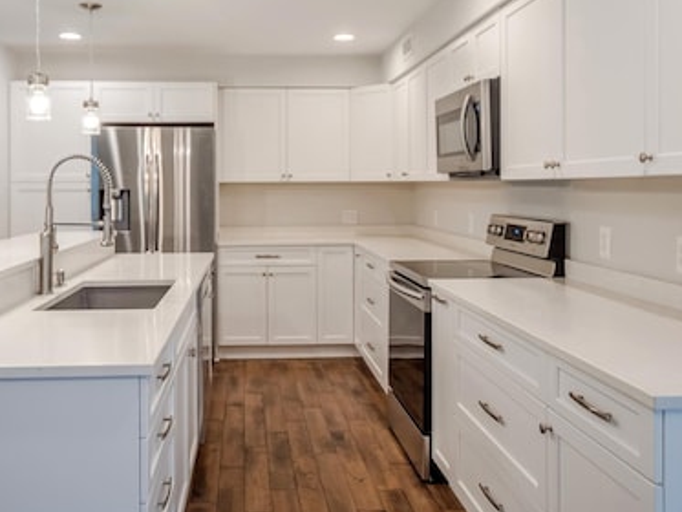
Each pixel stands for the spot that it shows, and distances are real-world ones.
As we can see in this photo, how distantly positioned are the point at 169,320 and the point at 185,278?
33.2 inches

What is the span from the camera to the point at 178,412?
210 cm

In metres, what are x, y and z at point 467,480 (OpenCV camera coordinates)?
(0.47, 0.84, 2.46)

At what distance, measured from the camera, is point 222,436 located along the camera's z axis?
331cm

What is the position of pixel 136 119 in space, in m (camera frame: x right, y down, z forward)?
(-1.60, -1.07, 4.49)

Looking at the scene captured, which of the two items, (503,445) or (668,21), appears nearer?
(668,21)

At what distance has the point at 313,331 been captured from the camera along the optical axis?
15.6 feet

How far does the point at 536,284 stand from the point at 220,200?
313 cm

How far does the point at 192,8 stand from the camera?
11.7ft

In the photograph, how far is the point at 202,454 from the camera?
10.1 ft

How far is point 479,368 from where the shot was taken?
2271 mm

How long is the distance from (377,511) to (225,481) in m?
0.70

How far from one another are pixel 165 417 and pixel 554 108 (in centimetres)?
178

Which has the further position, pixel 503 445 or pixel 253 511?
pixel 253 511

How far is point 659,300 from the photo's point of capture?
2199mm

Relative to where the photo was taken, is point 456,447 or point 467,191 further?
point 467,191

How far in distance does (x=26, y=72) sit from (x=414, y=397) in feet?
13.0

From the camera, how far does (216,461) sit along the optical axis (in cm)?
301

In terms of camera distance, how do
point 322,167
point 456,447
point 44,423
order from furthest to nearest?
1. point 322,167
2. point 456,447
3. point 44,423

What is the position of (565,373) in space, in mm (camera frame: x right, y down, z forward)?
(574, 297, 1677)

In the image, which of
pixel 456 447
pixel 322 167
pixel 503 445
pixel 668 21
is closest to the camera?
pixel 668 21

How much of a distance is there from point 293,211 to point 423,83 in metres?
1.75

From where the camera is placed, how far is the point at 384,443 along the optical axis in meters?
3.32
